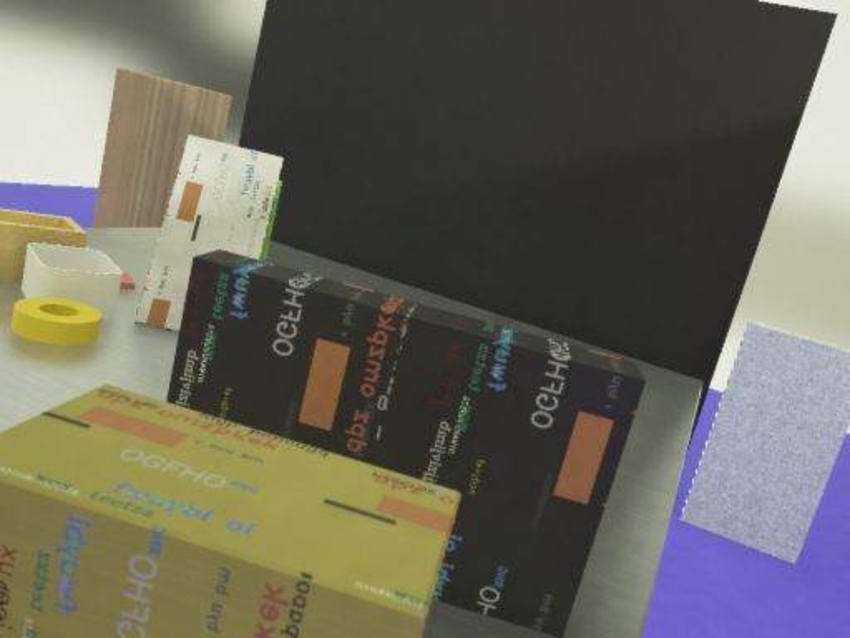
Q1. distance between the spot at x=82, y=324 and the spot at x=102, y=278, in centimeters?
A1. 8.1

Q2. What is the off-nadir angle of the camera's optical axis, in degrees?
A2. 78

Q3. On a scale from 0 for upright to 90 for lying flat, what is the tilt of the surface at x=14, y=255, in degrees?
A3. 0

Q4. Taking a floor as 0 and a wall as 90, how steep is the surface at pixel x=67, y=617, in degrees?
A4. 90

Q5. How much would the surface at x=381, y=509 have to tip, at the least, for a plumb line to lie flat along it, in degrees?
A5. 90

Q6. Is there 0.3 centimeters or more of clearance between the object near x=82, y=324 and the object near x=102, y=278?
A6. yes

